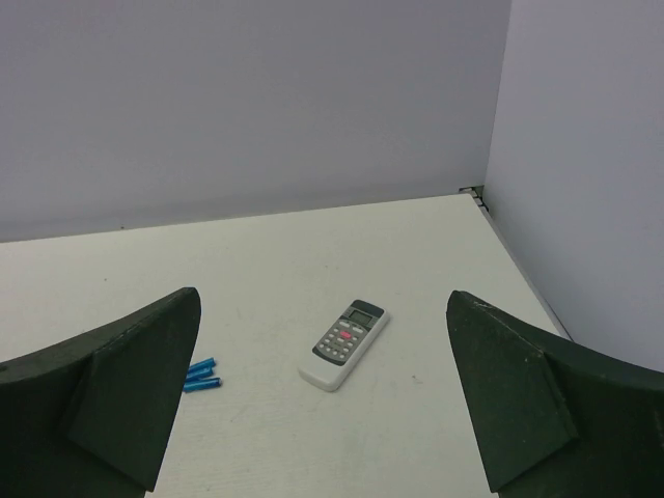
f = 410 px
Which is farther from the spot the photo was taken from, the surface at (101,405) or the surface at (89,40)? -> the surface at (89,40)
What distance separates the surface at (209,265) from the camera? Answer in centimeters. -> 65.2 centimeters
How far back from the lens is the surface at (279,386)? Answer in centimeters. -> 46.3 centimeters
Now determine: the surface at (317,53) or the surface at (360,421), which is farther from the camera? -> the surface at (317,53)
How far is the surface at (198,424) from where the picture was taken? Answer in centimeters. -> 43.4 centimeters
